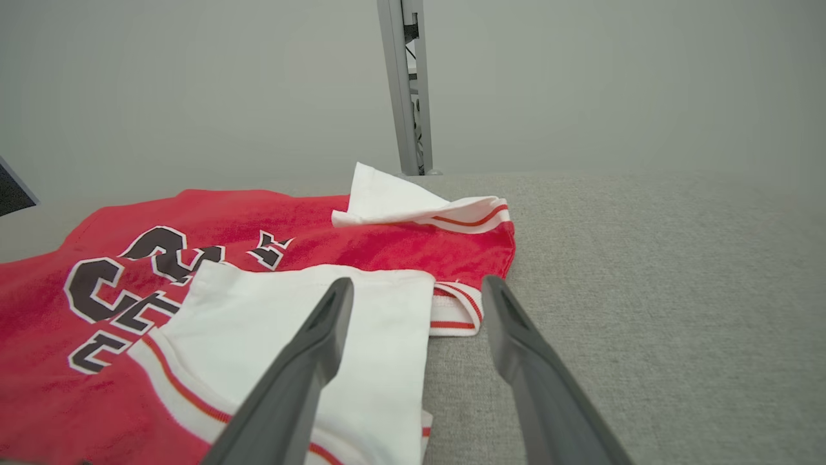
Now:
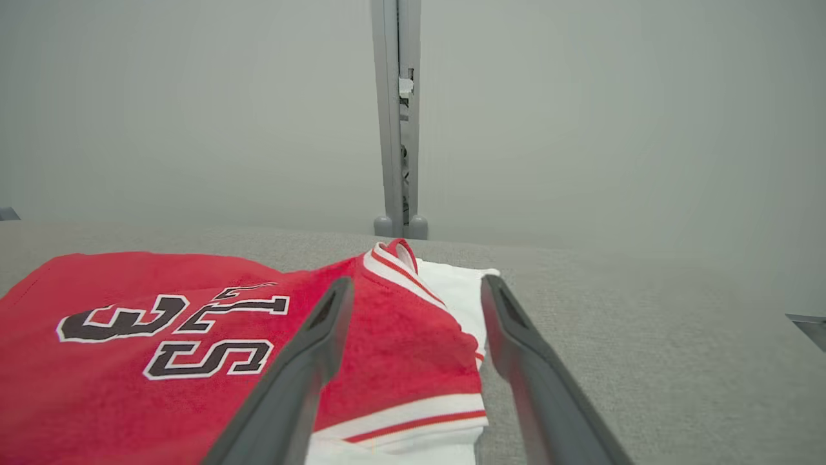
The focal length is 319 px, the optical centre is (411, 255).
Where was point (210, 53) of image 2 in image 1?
[210, 23]
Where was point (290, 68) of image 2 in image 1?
[289, 28]
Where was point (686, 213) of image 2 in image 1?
[703, 136]
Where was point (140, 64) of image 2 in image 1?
[145, 43]
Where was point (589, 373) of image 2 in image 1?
[617, 250]
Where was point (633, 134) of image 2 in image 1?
[642, 56]
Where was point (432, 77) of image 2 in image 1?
[431, 19]
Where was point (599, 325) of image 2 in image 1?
[622, 215]
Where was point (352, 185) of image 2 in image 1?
[361, 144]
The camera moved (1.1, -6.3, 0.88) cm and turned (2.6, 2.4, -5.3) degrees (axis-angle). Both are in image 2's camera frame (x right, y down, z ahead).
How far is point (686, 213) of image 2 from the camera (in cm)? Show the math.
Match in image 1: (703, 136)
Lens distortion: too large to triangulate
Depth by eye ≈ 57.7 cm
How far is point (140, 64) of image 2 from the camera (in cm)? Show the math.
Match in image 1: (145, 43)
Lens distortion: too large to triangulate
Depth by eye ≈ 54.0 cm
